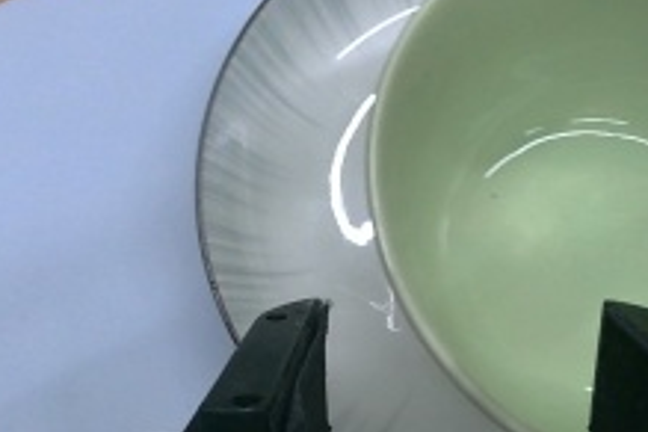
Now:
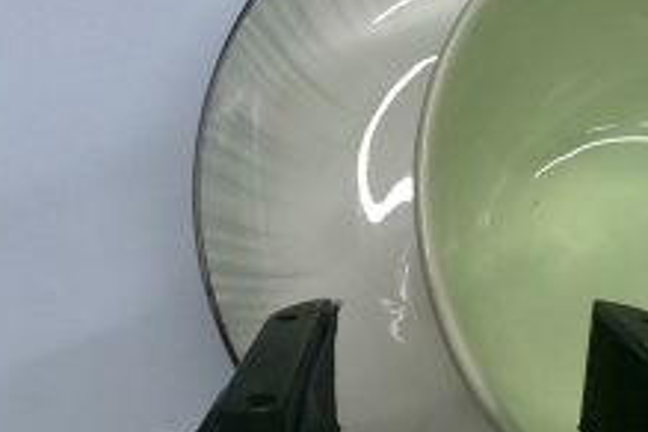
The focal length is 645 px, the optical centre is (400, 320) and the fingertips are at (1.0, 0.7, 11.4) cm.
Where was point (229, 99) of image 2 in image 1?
[222, 126]
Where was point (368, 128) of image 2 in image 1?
[343, 143]
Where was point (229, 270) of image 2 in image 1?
[230, 270]
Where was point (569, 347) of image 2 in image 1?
[535, 322]
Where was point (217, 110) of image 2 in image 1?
[212, 137]
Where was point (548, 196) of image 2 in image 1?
[504, 189]
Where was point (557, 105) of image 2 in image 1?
[503, 109]
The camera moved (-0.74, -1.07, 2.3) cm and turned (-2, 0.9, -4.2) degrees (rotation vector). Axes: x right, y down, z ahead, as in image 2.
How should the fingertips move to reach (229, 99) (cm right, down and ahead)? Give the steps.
In image 1: (222, 126)
Lens distortion: small, but the point shifts too little to triangulate reliably
Depth by eye ≈ 14.5 cm
Right of the camera = (x - centre x) × depth / focal length = (229 - 400) × 14.5 / 645 = -3.8 cm
Down from the camera = (y - centre y) × depth / focal length = (99 - 320) × 14.5 / 645 = -5.0 cm
From the fingertips = (right, down, depth) - fingertips = (-3.8, -5.0, 14.5) - (1.0, 0.7, 11.4) = (-4.8, -5.7, 3.1) cm
Between the fingers? no
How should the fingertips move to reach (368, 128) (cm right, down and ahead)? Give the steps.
In image 1: (343, 143)
Lens distortion: small
Corrected for the turn = (343, 143) rotated by (2, -0.9, 4.2) degrees = (346, 114)
Parallax in x = 346 - 368 = -22 px
Pixels from centre = 346 - 400 = -54 px
Depth = (focal length × move right - pixels from centre × move ahead) / parallax = (645 × (-0.74) - (-54) × 2.3) / (-22) = (-477.3 - (-124.2)) / (-22) = -353.1 / (-22) = 16.1 cm
Right of the camera = (x - centre x) × depth / focal length = (368 - 400) × 16.1 / 645 = -0.8 cm
Down from the camera = (y - centre y) × depth / focal length = (128 - 320) × 16.1 / 645 = -4.8 cm
From the fingertips = (right, down, depth) - fingertips = (-0.8, -4.8, 16.1) - (1.0, 0.7, 11.4) = (-1.8, -5.5, 4.7) cm
Between the fingers? no
